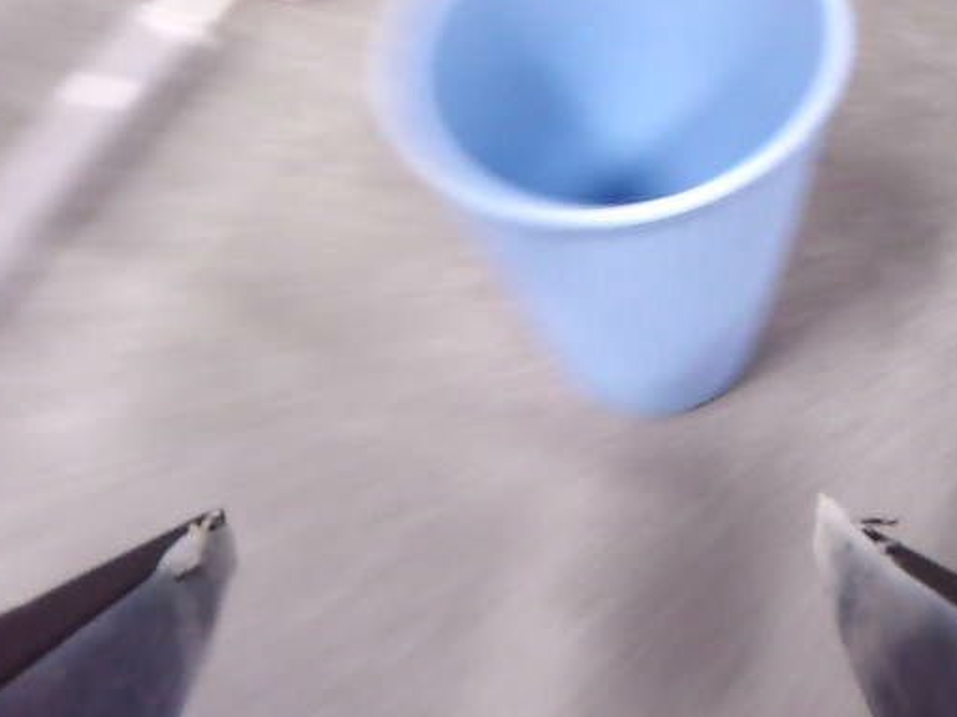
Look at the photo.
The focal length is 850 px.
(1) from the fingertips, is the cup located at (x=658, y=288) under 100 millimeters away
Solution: Yes
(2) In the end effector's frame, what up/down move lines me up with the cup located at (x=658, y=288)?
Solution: Up by 27 millimeters
